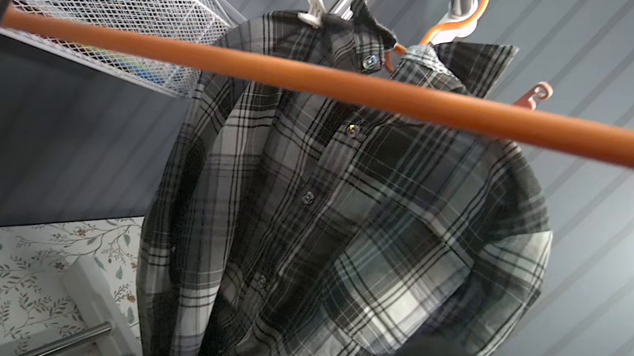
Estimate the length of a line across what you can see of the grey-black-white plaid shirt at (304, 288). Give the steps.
Real size ≈ 36.6 cm
Endpoints: (140, 254), (509, 331)
Size in the image = √((509 − 140)² + (331 − 254)²) = 377 px
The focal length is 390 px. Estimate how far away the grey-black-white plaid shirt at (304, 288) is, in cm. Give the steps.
Depth = focal length × real size ÷ size in the image = 390 × 36.6 ÷ 377 = 37.9 cm
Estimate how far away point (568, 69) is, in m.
0.655
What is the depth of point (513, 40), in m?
0.691
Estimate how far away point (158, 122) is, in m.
0.694
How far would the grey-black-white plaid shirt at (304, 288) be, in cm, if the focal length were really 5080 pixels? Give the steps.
Depth = focal length × real size ÷ size in the image = 5080 × 36.6 ÷ 377 = 493.2 cm
